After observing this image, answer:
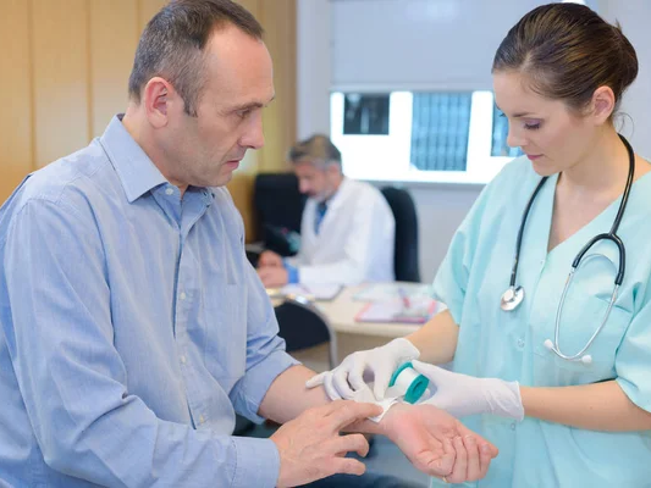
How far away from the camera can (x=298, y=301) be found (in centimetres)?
281

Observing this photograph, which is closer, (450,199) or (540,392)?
(540,392)

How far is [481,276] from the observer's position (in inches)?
61.7

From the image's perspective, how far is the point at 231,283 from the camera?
56.5 inches

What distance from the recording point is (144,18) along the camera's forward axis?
11.2ft

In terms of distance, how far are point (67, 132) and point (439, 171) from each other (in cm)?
278

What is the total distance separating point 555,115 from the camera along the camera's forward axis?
139 centimetres

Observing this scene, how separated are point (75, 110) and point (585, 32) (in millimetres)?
2158

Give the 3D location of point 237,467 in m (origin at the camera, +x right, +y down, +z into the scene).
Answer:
(-0.14, 0.36, 1.17)

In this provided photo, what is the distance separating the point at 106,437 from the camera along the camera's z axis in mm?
1103

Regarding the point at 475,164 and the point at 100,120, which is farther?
the point at 475,164

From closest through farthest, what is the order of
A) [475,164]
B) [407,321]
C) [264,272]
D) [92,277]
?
[92,277] < [407,321] < [264,272] < [475,164]

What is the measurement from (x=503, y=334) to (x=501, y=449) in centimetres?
23

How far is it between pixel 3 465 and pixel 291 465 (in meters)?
0.48

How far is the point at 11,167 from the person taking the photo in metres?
2.60

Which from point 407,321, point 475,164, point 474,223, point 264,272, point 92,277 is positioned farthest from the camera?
point 475,164

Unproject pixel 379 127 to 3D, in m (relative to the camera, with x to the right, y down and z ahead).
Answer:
(0.38, -0.82, 5.13)

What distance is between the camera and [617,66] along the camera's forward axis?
1396 mm

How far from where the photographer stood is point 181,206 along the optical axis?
53.3 inches

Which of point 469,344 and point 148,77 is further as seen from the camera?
point 469,344

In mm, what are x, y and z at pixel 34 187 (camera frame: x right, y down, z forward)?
(-454, -89, 1134)

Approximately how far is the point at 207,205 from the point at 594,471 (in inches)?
34.5

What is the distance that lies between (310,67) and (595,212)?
399cm
